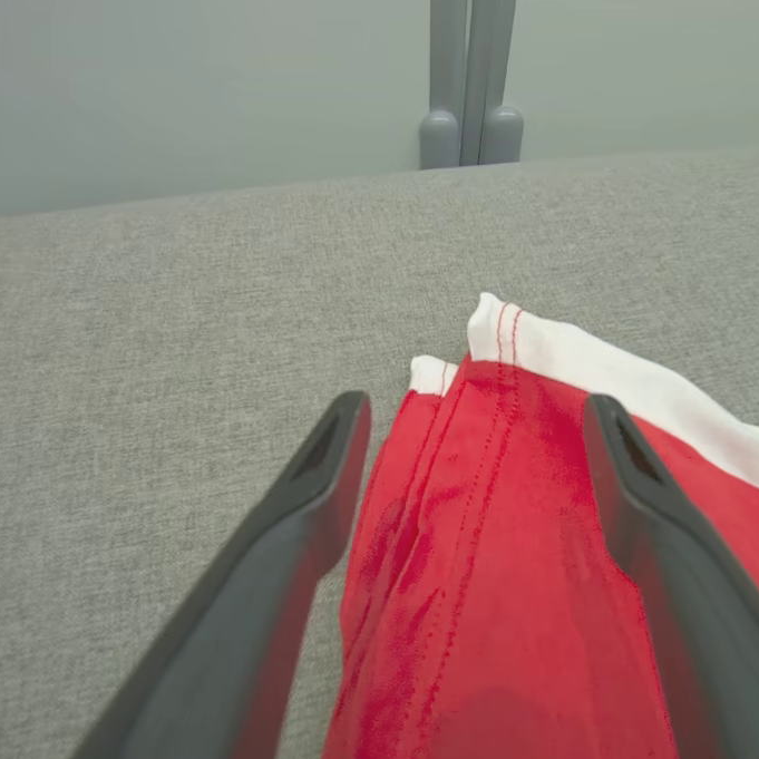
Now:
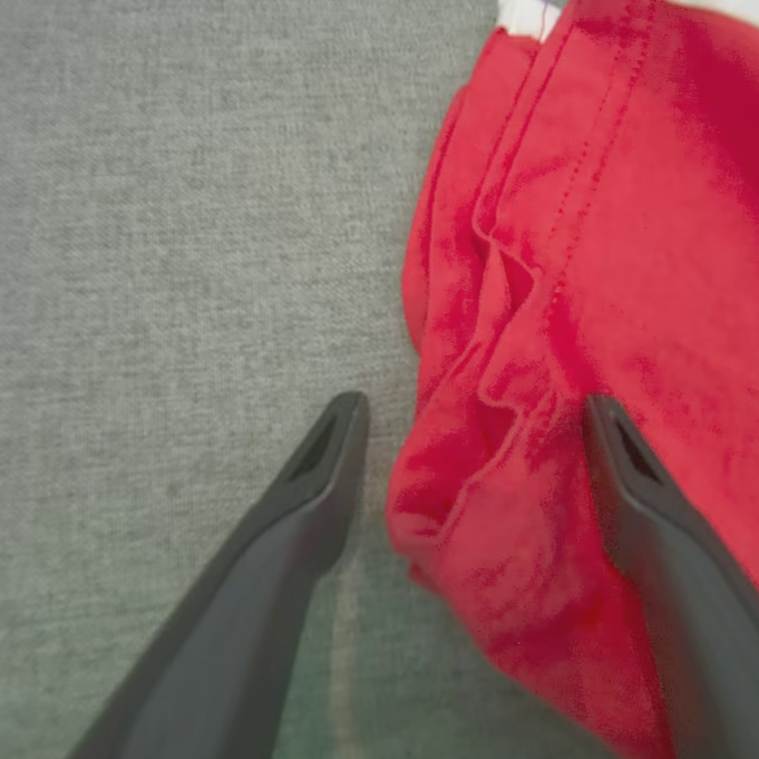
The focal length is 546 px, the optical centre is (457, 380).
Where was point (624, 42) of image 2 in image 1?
[502, 392]
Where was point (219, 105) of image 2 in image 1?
[205, 475]
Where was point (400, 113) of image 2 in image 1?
hidden
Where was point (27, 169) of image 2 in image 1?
[63, 547]
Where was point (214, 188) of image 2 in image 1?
[200, 548]
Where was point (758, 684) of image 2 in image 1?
on the gripper
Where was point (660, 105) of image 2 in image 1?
[533, 436]
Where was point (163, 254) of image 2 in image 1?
[161, 610]
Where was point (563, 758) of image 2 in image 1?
out of view
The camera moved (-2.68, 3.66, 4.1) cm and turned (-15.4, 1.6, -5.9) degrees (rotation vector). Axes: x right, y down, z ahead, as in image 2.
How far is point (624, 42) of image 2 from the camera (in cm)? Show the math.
In image 1: (502, 392)
Lens distortion: small
Without the rotation = (502, 392) rotated by (15.4, -1.6, 5.9) degrees = (494, 247)
Parallax in y = 247 - 42 = 205 px
Pixels from centre = 247 - 380 = -133 px
Depth = (focal length * move down - pixels from centre * move ahead) / parallax = (546 * 3.66 - (-133) * 4.1) / 205 = (1998.36 - (-545.3)) / 205 = 2543.66 / 205 = 12.4 cm
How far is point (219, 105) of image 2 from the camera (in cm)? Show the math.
In image 1: (205, 475)
Lens distortion: small
Without the rotation = (205, 475) rotated by (15.4, -1.6, 5.9) degrees = (186, 300)
Parallax in y = 300 - 105 = 195 px
Pixels from centre = 300 - 380 = -80 px
Depth = (focal length * move down - pixels from centre * move ahead) / parallax = (546 * 3.66 - (-80) * 4.1) / 195 = (1998.36 - (-328)) / 195 = 2326.36 / 195 = 11.9 cm
